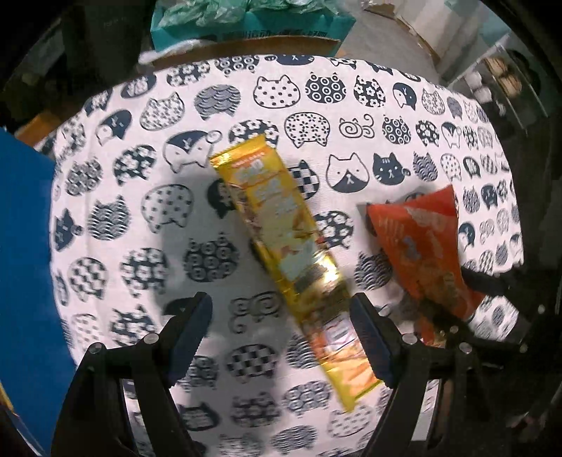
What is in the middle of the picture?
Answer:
A long, narrow yellow and orange packet
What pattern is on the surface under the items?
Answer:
Black and white cat faces
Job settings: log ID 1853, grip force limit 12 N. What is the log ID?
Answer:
The log ID is 1853.
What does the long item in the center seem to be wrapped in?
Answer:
Shiny plastic or foil
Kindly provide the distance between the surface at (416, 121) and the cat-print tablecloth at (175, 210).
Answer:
About 269 millimetres, straight-line.
